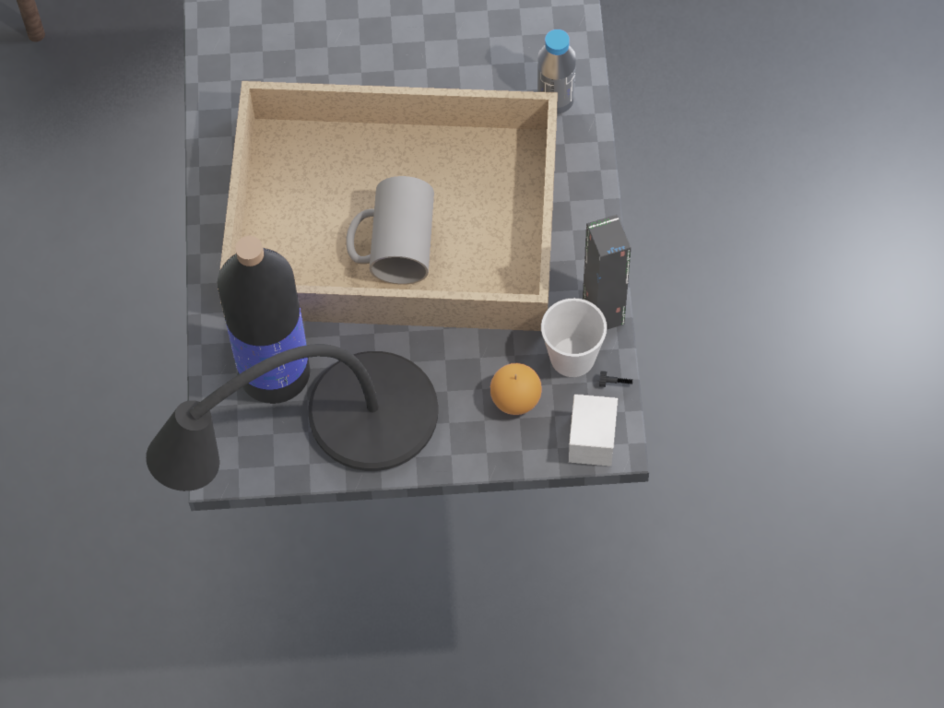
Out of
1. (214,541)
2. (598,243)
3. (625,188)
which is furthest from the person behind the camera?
(625,188)

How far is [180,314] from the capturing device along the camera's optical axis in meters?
3.69

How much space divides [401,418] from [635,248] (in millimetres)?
948

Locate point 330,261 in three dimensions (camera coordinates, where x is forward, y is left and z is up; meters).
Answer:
(2.995, 0.177, 0.116)

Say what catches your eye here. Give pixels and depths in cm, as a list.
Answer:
- mug [397,230]: 292.9 cm
- bottle [263,318]: 271.2 cm

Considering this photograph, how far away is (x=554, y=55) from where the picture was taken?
298.9cm

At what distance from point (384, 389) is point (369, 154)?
1.127 feet

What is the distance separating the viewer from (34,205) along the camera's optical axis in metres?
3.78

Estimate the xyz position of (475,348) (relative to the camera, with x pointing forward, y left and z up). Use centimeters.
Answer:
(294.0, -0.4, 0.6)

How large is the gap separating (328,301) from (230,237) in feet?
0.48

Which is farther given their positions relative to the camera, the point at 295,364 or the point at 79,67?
the point at 79,67

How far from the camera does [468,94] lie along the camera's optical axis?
3017mm

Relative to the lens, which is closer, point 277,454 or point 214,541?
point 277,454

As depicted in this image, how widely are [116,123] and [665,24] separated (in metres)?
0.91

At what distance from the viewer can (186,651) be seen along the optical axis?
3.44 meters

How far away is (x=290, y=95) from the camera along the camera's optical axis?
303.7 centimetres

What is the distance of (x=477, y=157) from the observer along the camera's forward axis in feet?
10.04

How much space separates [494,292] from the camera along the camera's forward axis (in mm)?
2971
